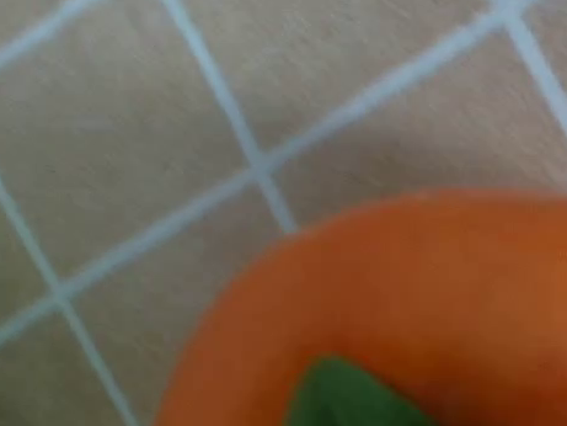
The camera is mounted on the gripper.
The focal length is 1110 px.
- Is pixel (180, 278) more than 40cm from where the picture was taken? (yes/no)
- no
- Say how far pixel (1, 97) is from pixel (180, 278).
- Roughly 5.2cm.
- What distance is pixel (42, 44) from the camera at?
- That's 21.7cm.
